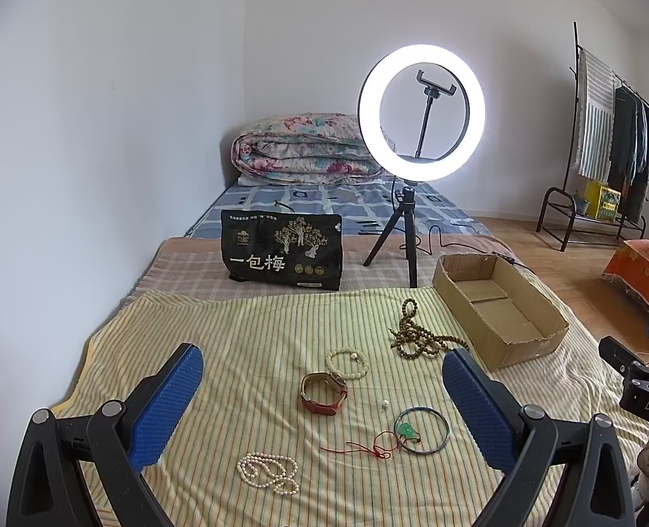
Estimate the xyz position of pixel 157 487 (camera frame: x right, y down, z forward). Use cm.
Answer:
(-18.4, 24.9, 21.0)

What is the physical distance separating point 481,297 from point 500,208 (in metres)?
1.83

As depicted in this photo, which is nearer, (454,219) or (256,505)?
(256,505)

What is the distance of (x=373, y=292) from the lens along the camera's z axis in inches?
21.53

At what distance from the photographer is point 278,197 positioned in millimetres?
1131

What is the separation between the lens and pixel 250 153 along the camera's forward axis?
121.5 cm

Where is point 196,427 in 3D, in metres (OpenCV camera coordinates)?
(-0.156, 0.201, 0.291)

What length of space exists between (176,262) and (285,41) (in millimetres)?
1458

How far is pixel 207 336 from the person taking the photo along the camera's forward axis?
0.43 m

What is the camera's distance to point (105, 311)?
43.3 cm

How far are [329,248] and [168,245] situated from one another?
0.44 m

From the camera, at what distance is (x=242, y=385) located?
1.165 ft

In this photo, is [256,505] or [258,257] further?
[258,257]

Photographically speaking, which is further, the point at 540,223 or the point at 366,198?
the point at 540,223

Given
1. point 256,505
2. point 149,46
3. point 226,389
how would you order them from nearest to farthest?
point 256,505 → point 226,389 → point 149,46

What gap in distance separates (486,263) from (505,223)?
1699mm

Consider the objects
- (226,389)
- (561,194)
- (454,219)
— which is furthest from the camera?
(561,194)

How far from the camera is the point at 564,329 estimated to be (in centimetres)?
34.6

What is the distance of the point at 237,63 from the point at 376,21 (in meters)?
0.87

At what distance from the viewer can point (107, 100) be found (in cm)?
37.2

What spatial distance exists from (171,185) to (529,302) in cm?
92.1

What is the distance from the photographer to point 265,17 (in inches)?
48.08

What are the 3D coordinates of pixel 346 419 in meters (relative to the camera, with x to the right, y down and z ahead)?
(0.027, 0.191, 0.320)
